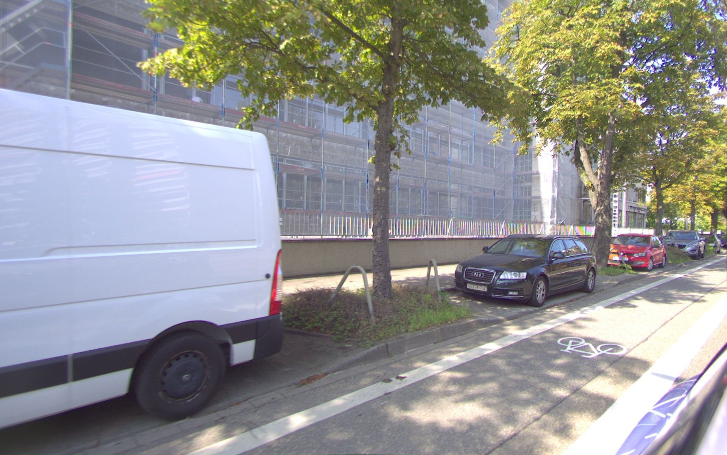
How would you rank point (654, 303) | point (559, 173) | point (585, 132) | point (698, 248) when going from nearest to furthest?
point (654, 303) → point (585, 132) → point (698, 248) → point (559, 173)

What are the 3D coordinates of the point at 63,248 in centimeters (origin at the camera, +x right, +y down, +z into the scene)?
(-200, 17, 256)

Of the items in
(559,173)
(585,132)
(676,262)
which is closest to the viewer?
(585,132)

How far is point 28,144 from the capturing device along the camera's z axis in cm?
245

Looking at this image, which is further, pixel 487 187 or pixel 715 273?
pixel 487 187

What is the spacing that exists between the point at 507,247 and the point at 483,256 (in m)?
1.05

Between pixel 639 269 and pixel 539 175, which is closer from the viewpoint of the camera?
pixel 639 269

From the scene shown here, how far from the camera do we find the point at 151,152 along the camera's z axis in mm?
2952

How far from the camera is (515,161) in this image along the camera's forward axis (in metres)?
31.8

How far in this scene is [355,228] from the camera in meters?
22.7

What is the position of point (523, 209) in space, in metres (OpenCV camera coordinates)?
(13.84, -1.10, 31.51)

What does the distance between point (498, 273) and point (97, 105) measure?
6.89 metres

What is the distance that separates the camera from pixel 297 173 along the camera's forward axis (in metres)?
18.0

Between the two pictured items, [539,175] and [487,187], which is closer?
[487,187]

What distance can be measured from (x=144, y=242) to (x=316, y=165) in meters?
16.3

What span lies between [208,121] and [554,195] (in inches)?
1244

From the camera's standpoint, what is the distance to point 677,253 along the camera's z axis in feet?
63.0

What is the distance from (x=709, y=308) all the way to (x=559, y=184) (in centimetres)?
2592

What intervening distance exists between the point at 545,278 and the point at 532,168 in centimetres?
2614

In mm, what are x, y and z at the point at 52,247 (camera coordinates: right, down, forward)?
(-2038, 156, 2501)

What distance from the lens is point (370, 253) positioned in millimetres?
11192

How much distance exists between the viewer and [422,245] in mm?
12732

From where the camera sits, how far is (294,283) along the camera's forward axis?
27.9ft
